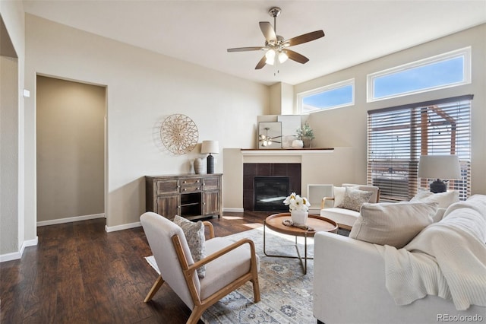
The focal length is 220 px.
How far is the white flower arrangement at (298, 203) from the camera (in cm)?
268.3
